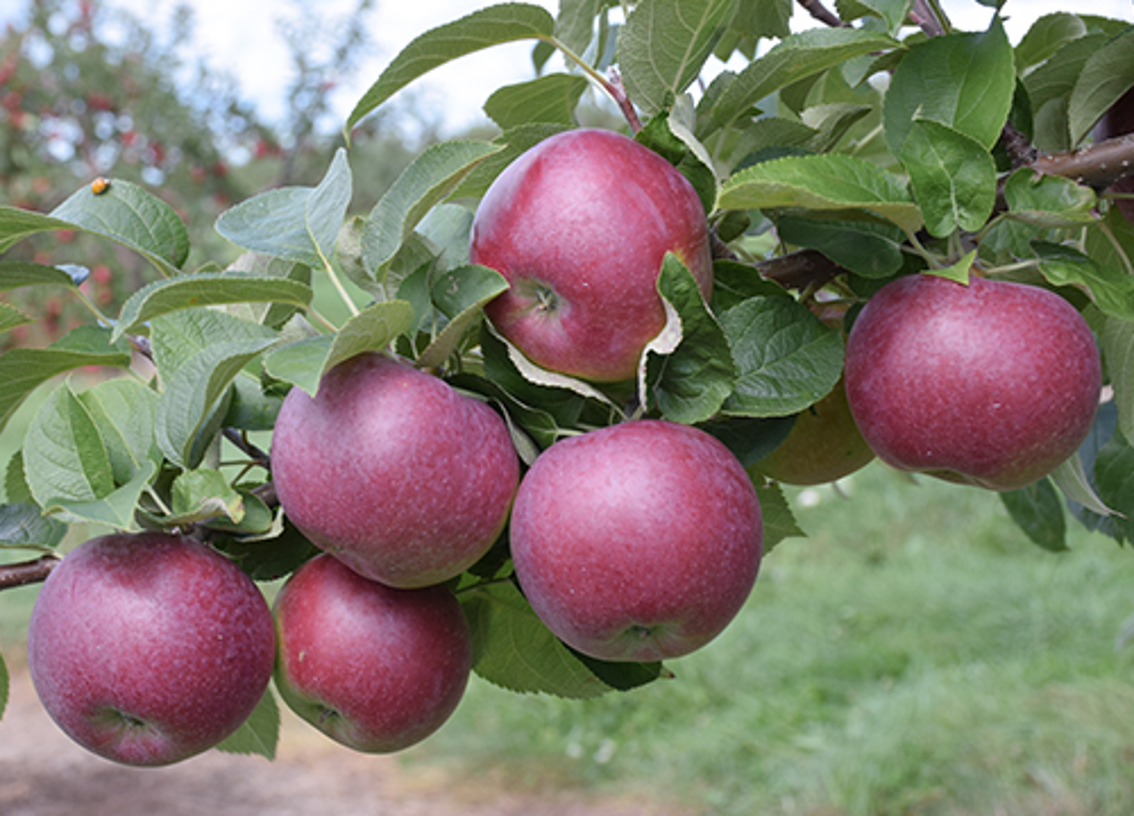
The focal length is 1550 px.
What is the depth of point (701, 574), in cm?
46.7
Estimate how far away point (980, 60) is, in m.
0.51
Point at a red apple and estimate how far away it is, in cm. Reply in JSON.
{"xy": [588, 250], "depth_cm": 47.4}
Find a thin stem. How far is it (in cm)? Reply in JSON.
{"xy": [602, 82], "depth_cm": 52.4}
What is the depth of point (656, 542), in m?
0.46
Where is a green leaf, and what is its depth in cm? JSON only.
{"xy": [822, 189], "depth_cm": 46.5}
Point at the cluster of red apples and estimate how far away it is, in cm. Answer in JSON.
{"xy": [565, 511], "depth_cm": 46.7}
